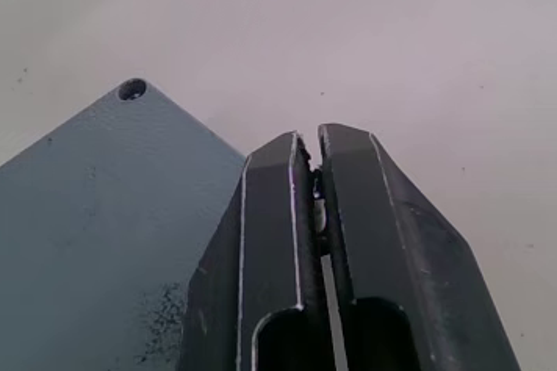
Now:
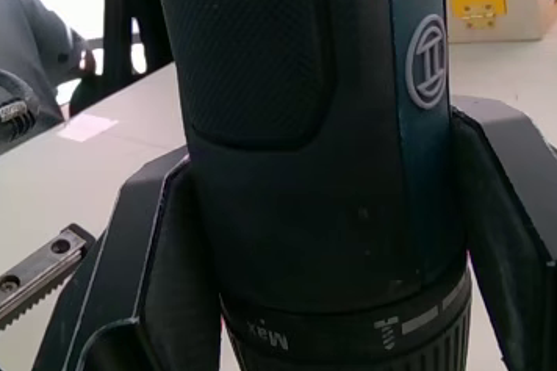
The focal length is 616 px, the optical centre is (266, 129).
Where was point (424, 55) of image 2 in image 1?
moved
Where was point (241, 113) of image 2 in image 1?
moved
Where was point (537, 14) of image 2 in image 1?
out of view
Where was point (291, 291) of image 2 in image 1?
moved
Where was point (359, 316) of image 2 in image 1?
moved
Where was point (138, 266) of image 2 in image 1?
on the gripper
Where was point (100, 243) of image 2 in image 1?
on the gripper
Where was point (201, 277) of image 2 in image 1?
on the gripper
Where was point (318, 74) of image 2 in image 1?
out of view
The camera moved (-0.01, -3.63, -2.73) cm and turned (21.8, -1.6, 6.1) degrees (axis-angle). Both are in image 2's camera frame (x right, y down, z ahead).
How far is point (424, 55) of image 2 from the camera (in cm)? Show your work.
Match in image 1: it moved, so can't triangulate
Estimated depth ≈ 7.0 cm
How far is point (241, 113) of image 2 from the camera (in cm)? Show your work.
Match in image 1: it moved, so can't triangulate
Estimated depth ≈ 7.1 cm
